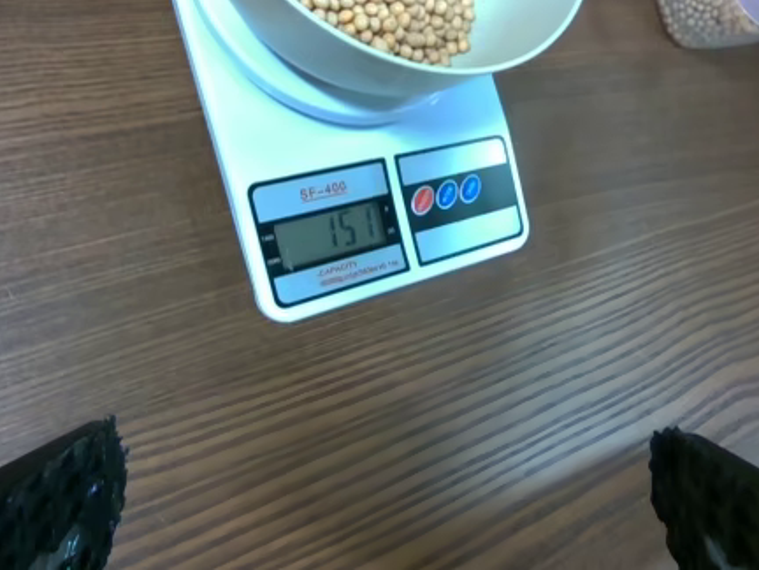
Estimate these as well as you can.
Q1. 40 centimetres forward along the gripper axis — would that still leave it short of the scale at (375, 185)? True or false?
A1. false

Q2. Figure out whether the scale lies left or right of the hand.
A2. left

